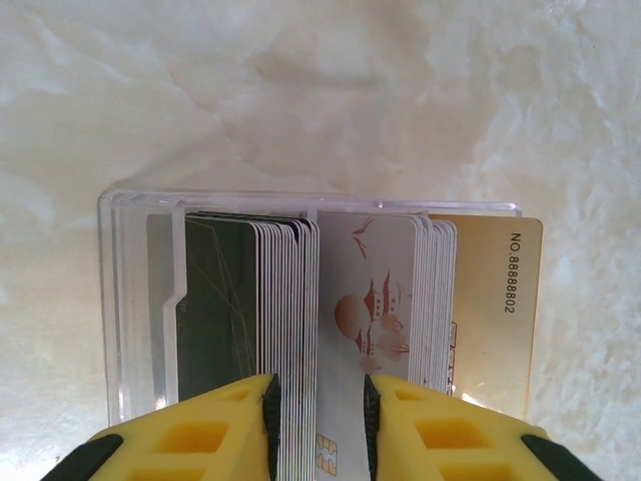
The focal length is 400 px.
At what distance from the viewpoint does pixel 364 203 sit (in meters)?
0.17

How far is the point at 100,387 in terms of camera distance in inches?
5.15

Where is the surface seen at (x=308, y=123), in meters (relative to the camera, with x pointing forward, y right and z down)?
(0.154, -0.005, -0.047)

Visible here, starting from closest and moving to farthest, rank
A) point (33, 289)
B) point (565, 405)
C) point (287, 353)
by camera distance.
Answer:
point (287, 353) < point (33, 289) < point (565, 405)

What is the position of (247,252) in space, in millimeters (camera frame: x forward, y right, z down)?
(90, -17, 2)

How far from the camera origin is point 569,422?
10.48 inches

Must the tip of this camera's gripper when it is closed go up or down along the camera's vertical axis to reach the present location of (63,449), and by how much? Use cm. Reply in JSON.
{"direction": "down", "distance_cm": 3.2}

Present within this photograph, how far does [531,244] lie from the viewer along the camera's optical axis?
0.393 ft

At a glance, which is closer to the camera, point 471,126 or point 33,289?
point 33,289

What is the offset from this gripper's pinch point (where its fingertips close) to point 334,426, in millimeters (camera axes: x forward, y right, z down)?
(23, 3, 19)

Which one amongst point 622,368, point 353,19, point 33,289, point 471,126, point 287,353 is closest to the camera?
point 287,353

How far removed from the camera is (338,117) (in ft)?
0.53

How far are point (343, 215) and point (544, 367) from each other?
21.0 centimetres

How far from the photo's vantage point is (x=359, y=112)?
0.16 meters

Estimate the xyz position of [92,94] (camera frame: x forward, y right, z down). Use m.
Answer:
(0.121, -0.071, -0.046)

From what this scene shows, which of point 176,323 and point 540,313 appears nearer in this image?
point 176,323

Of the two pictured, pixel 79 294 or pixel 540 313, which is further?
pixel 540 313

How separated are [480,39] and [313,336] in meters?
0.17

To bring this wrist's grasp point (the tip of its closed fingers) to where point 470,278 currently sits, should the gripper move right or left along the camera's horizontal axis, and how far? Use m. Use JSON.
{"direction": "right", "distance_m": 0.045}

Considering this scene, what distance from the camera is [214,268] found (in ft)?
0.31

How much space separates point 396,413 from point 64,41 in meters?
0.14

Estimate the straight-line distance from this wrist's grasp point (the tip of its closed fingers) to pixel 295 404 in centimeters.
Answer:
1.0

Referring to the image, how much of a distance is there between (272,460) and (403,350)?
0.04 meters

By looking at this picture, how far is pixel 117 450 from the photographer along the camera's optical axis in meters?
0.06

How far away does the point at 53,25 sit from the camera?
0.375ft

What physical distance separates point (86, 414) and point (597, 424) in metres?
0.33

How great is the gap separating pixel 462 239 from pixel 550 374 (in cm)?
18.6
